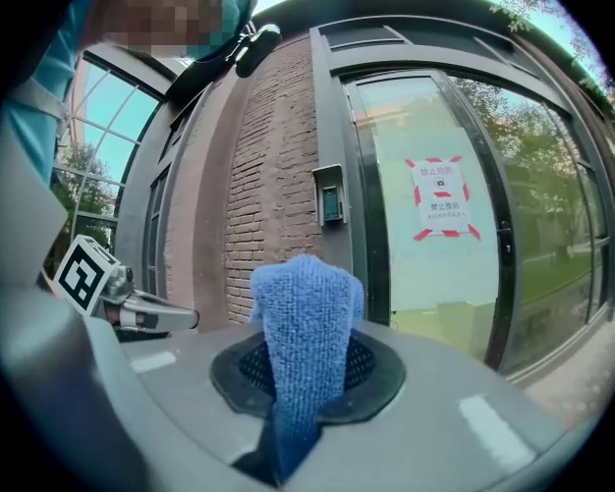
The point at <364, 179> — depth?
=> about 30.2 inches
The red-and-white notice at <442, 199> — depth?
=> about 23.1 inches
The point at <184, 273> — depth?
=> about 35.7 inches
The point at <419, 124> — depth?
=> about 24.7 inches
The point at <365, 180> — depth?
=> about 30.1 inches
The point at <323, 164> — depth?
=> about 26.9 inches
